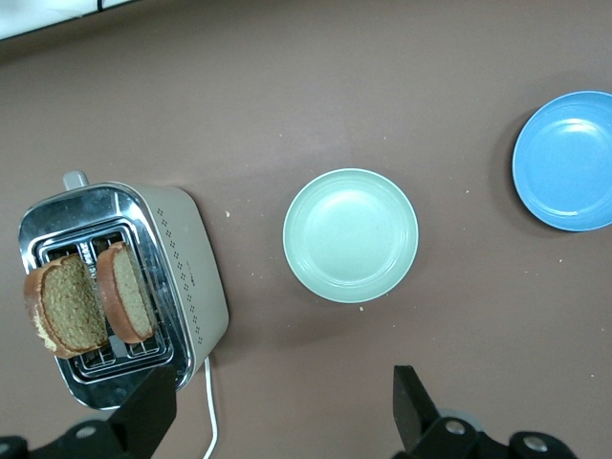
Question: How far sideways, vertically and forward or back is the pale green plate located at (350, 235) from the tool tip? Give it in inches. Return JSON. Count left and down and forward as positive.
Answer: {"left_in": -3, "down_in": -1, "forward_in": 16}

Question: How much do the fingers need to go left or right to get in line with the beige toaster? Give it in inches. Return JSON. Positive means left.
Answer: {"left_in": 5}

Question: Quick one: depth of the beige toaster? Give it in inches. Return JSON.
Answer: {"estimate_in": 18}

